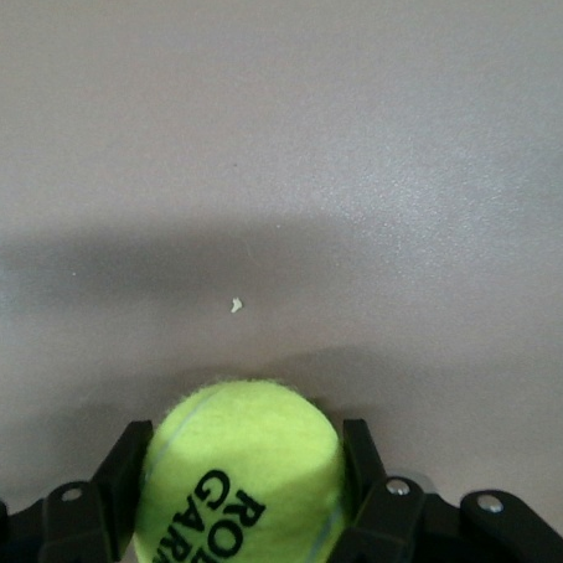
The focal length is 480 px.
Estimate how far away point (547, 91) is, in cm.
17.1
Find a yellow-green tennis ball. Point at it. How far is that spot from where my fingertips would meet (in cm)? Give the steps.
Where the fingertips would meet: at (247, 442), depth ≈ 16.4 cm
Yellow-green tennis ball: at (244, 476), depth ≈ 12.0 cm
Ahead = object depth − fingertip depth = 12.0 − 16.4 = -4.4 cm
Right of the fingertips ≈ 0.2 cm
Down from the fingertips ≈ -0.7 cm
Distance = √(ahead² + right² + down²) = √((-4.4)² + 0.2² + (-0.7)²) = 4.5 cm
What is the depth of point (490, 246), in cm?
17.4
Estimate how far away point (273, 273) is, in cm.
17.6
